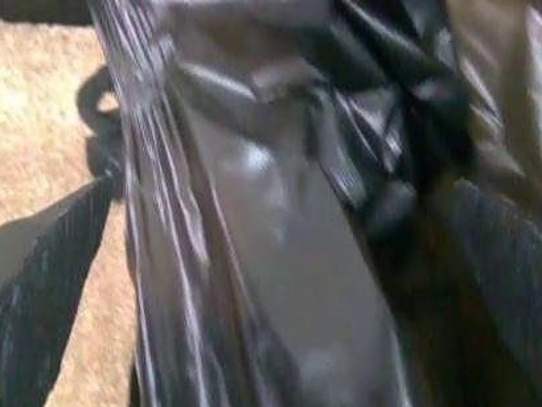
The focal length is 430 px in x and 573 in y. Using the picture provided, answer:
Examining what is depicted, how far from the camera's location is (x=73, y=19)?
46.2 cm

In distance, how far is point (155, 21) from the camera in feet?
0.54

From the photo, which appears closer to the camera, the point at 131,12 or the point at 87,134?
the point at 131,12

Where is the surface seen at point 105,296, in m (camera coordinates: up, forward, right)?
(-0.065, 0.393, -0.154)

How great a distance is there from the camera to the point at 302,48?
6.61 inches

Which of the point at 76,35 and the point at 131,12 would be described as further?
the point at 76,35

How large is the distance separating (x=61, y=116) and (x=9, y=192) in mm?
78

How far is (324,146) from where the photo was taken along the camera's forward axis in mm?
165

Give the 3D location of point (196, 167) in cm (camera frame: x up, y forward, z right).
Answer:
(1.0, 15.4, -2.7)

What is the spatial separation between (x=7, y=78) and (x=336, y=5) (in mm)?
399

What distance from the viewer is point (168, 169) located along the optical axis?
0.515ft

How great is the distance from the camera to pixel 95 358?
0.37 meters

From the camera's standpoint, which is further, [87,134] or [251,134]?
[87,134]

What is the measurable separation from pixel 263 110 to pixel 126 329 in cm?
28.3

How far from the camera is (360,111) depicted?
171 millimetres

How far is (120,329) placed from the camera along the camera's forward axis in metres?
0.39

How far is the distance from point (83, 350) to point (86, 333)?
11mm

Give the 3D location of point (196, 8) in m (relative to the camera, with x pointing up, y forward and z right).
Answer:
(0.057, 0.165, -0.029)

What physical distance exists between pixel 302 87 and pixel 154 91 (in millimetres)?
58

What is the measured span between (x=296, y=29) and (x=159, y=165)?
0.215 ft

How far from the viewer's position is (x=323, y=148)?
16.5cm
